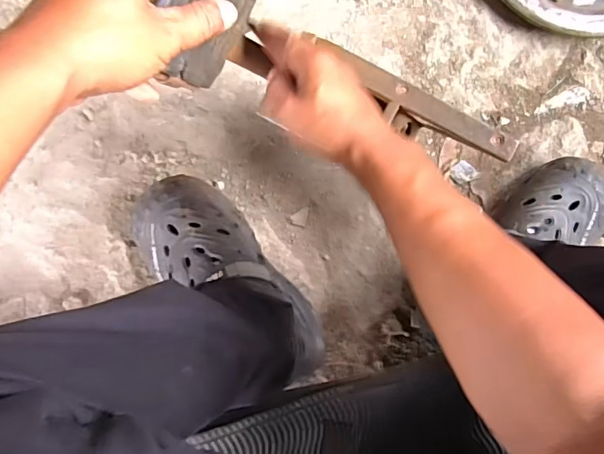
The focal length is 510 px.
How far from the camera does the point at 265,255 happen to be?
63.5 cm

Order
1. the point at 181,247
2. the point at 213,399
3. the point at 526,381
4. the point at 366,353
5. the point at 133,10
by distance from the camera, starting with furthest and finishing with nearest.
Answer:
the point at 366,353 > the point at 181,247 > the point at 213,399 > the point at 133,10 > the point at 526,381

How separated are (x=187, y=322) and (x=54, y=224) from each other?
0.31 m

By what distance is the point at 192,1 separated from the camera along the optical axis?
13.03 inches

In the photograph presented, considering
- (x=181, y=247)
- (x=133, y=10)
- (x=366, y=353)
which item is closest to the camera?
(x=133, y=10)

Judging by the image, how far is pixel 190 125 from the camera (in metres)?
0.66

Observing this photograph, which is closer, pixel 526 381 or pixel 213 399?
pixel 526 381

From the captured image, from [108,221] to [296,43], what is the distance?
386 millimetres

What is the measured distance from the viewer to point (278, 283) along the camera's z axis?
2.000 ft

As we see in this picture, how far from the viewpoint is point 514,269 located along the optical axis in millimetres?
282

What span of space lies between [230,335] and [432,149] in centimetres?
34.0

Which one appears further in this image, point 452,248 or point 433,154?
point 433,154

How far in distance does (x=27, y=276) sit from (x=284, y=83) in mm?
452

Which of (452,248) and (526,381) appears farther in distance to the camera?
(452,248)

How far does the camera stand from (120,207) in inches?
26.22

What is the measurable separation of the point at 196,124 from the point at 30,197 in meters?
0.21

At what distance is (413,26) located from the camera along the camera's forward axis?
62.3cm

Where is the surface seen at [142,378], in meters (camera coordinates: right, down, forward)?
(-0.100, 0.096, 0.372)

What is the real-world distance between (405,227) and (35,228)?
514 mm

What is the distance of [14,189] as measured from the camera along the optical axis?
0.68 meters

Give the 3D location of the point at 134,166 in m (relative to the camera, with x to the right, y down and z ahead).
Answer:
(-0.202, -0.079, 0.668)

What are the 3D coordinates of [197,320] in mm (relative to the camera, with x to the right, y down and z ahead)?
(-81, 74, 453)

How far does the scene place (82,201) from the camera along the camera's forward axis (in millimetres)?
658
